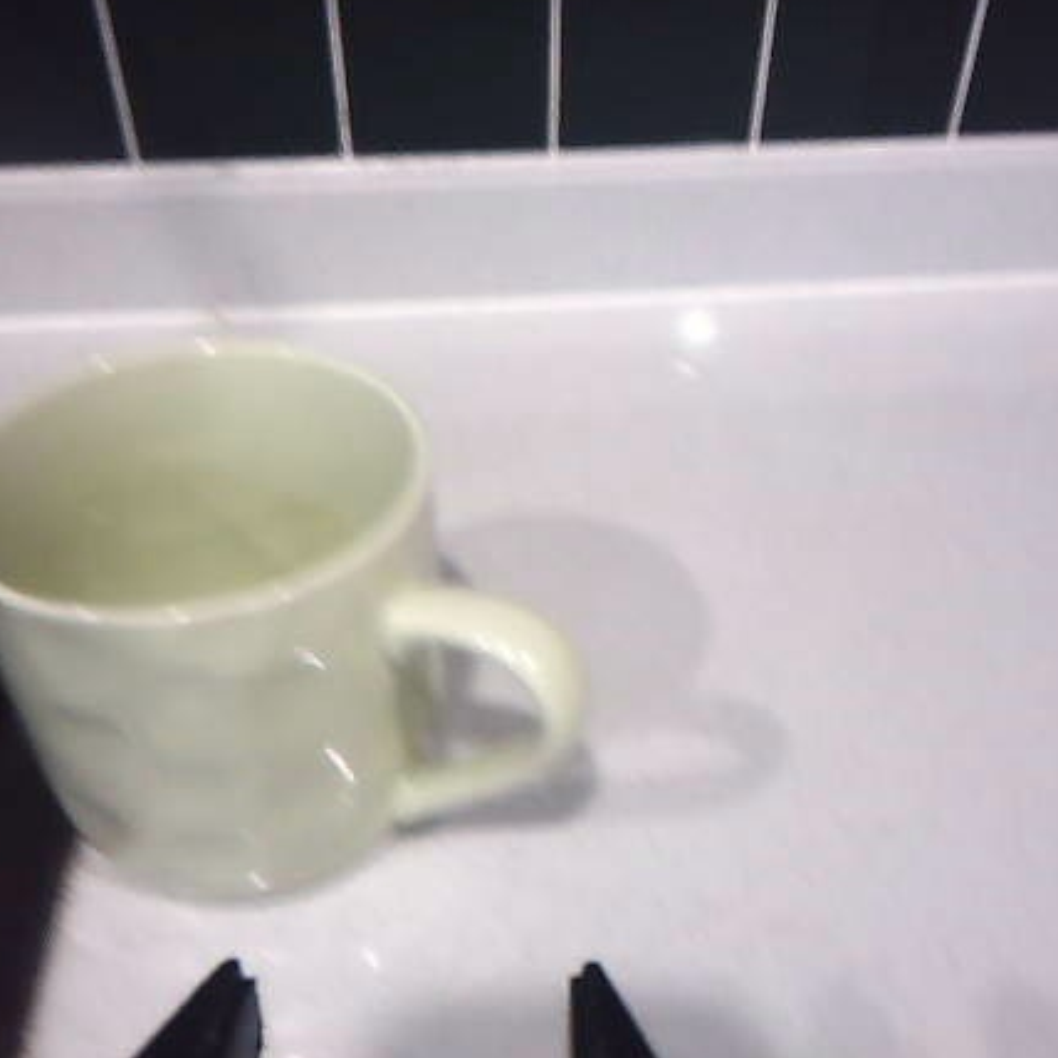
Tell me if the mug at (201, 621) is wider than 140 mm. Answer: No.
Give me the depth of the mug at (201, 621). Answer in a sentence. Answer: The image puts the mug at (201, 621) at a depth of 180 mm.
